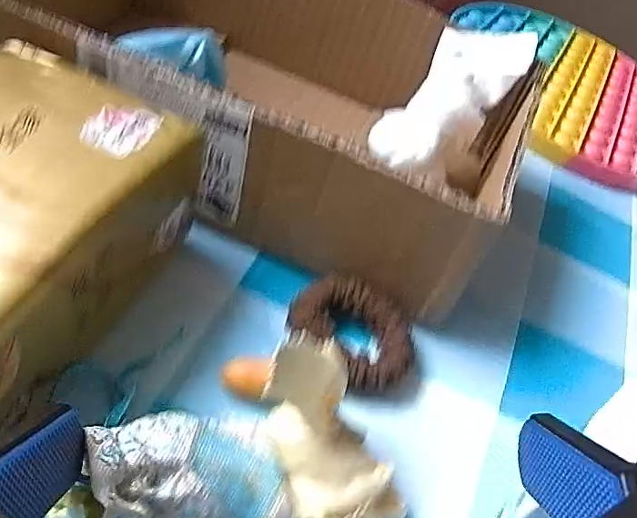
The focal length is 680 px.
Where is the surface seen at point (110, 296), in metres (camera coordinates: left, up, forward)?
(0.068, -0.012, 0.215)

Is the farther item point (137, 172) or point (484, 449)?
point (484, 449)

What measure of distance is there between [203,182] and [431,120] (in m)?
0.099

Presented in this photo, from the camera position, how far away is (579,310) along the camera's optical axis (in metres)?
0.301

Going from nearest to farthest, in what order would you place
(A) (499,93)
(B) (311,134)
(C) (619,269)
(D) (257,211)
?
(B) (311,134) < (D) (257,211) < (A) (499,93) < (C) (619,269)

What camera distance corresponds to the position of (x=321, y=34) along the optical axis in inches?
13.37

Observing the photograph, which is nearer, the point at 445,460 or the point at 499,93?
the point at 445,460

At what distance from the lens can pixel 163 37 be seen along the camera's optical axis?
29.3cm

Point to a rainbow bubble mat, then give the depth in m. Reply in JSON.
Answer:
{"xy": [610, 108], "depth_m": 0.429}

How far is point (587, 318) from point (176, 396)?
0.624ft

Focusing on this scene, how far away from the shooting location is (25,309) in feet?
0.539

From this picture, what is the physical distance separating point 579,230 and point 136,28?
0.875 feet

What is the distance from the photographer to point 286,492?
7.24 inches

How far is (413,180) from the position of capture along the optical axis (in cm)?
22.2

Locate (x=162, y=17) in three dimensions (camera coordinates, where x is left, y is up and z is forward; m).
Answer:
(0.090, 0.139, 0.367)

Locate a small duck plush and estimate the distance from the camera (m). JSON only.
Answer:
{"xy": [318, 436], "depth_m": 0.189}

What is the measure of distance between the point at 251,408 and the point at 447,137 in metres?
0.137

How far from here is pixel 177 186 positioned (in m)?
0.228

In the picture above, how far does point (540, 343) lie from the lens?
10.99 inches

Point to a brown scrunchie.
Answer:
(355, 336)
